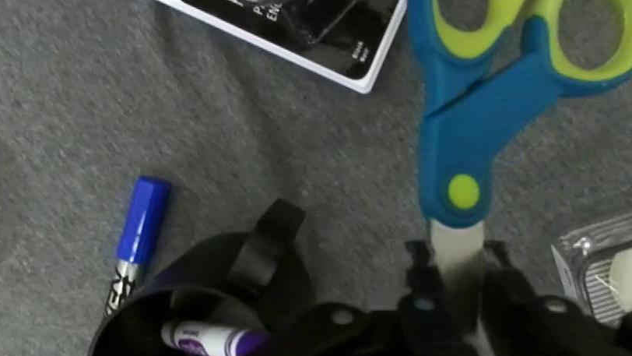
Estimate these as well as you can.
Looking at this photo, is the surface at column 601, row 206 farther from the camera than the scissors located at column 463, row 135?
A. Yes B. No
A
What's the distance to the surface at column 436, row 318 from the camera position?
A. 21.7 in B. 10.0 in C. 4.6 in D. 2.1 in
C
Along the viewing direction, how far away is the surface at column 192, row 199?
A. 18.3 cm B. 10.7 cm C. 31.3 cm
C
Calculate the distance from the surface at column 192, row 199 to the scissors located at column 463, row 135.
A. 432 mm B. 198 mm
B
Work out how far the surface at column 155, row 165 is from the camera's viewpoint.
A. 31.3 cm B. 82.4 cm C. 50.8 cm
A
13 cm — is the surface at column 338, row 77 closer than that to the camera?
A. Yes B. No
B
